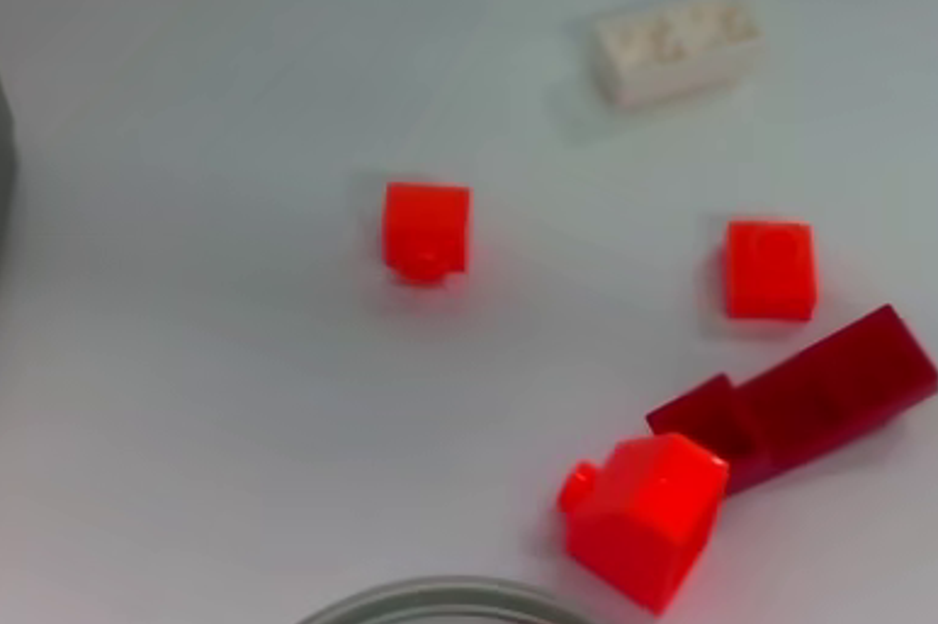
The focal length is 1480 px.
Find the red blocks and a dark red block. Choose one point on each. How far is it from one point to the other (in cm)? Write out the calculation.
Red blocks: pixel (647, 515), depth ≈ 22.1 cm
Dark red block: pixel (805, 396), depth ≈ 25.4 cm
Difference in the image plane ≈ 3.3 cm
Depth difference = 25.4 - 22.1 = 3.3 cm
Distance = √(difference in the image plane² + depth difference²) = √(3.3² + 3.3²) = 4.7 cm
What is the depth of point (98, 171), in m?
0.29
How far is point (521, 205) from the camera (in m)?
0.29
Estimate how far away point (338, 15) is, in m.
0.32
